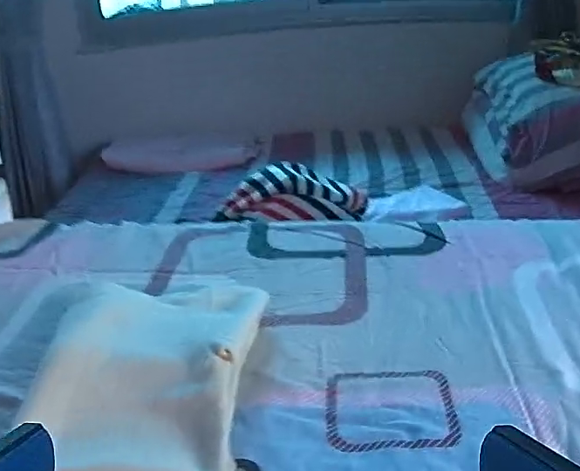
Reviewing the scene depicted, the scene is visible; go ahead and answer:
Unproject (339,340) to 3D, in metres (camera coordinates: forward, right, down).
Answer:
(0.627, 0.049, 0.102)

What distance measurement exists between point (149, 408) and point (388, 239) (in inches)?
16.92

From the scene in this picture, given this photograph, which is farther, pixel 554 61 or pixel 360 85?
pixel 360 85

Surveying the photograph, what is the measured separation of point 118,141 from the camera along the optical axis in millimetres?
2250

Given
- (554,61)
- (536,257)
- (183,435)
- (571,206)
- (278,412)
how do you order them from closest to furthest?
(183,435)
(278,412)
(536,257)
(571,206)
(554,61)

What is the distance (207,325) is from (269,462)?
15.9 centimetres

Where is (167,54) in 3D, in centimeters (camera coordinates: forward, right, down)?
(229.0, -44.1, -66.4)

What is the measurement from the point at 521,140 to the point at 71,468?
1565 millimetres

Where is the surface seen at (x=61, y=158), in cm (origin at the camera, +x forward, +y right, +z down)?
(235.2, -86.1, -29.9)

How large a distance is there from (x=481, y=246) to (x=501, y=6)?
5.651 ft

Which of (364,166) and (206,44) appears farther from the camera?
(206,44)

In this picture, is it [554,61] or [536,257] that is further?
[554,61]

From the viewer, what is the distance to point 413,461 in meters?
0.465

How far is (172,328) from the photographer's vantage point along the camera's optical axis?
58.5 centimetres

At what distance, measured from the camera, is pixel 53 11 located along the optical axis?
7.384ft

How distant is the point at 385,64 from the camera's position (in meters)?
2.287

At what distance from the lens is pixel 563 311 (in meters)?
0.641

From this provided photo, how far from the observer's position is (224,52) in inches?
89.97

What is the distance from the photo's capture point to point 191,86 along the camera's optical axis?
7.632 feet

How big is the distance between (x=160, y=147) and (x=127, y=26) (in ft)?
1.707

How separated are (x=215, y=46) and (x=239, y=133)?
333mm

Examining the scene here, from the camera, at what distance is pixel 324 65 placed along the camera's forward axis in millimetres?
2296

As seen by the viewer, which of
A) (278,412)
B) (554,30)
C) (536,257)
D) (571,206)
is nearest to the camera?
(278,412)
